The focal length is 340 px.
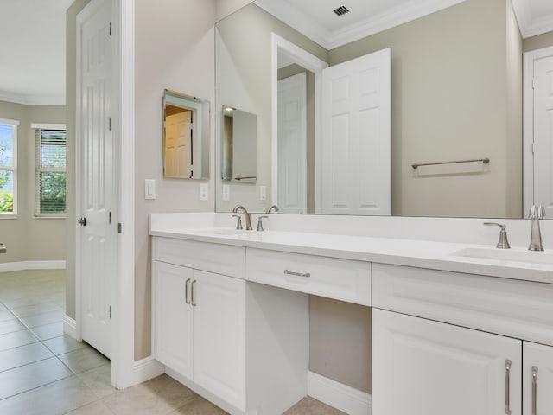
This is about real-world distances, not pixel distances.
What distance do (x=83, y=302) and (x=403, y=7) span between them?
278cm

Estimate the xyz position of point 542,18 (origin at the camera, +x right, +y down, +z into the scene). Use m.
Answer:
(1.00, -0.71, 1.28)

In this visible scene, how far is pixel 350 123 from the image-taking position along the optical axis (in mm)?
1760

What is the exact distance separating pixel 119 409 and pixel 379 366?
1.36 m

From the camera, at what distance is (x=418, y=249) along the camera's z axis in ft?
4.00

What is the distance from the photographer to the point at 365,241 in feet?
4.85

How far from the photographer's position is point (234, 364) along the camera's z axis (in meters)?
1.54

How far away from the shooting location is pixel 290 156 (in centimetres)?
205

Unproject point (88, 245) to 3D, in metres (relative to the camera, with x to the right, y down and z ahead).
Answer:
(-1.37, 0.27, 2.48)

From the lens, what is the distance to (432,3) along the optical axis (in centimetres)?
152

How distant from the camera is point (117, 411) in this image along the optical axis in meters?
1.69

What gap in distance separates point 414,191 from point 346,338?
796 mm

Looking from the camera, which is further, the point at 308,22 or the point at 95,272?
the point at 95,272

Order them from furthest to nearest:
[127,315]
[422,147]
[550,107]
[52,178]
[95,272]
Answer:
[52,178]
[95,272]
[127,315]
[422,147]
[550,107]

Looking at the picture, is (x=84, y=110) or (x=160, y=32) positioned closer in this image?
(x=160, y=32)

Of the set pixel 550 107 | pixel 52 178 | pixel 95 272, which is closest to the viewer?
pixel 550 107

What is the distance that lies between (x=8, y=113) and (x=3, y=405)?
15.8 feet

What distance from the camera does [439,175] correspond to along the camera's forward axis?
149cm

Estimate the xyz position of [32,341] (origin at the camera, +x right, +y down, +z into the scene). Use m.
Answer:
(-1.82, 0.99, 2.54)

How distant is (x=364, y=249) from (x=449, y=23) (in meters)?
1.07

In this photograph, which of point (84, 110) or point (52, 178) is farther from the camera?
point (52, 178)

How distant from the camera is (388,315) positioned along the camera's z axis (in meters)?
1.10

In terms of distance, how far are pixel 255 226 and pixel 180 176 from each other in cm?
58
